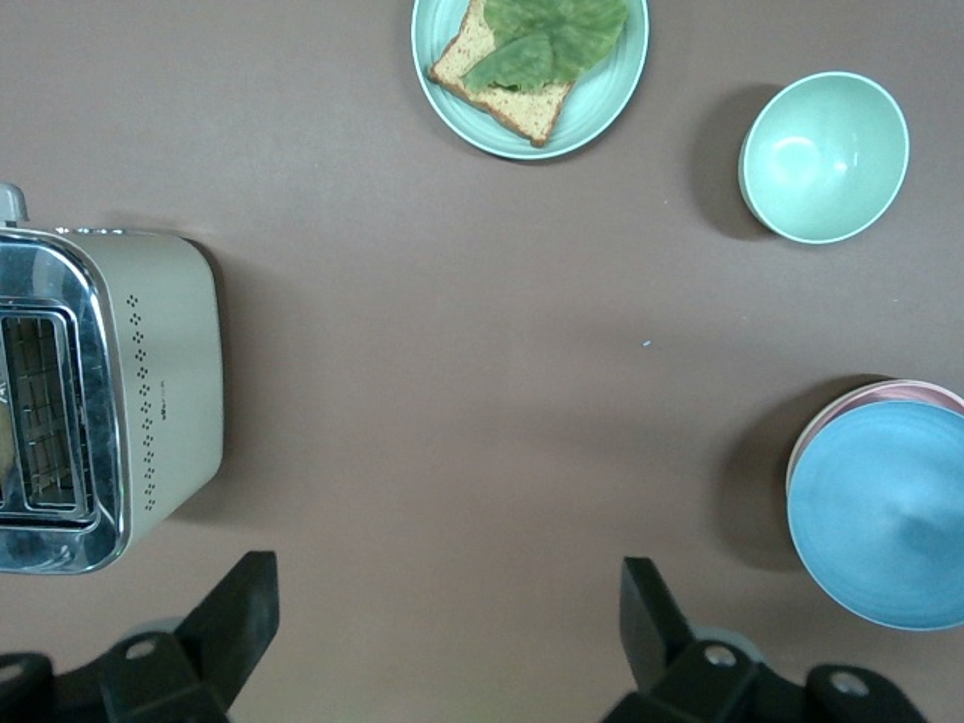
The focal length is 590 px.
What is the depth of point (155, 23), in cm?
50.9
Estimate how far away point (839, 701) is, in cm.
9.1
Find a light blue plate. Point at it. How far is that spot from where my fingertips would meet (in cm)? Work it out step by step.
Where the fingertips would meet: at (450, 588), depth ≈ 16.4 cm
Light blue plate: at (875, 505), depth ≈ 57.8 cm
Ahead = object depth - fingertip depth = 57.8 - 16.4 = 41.4 cm
Right of the fingertips ≈ 39.9 cm
Down from the fingertips ≈ 7.5 cm
Total distance = √(ahead² + right² + down²) = √(41.4² + 39.9² + 7.5²) = 58.0 cm
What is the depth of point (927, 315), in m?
0.553
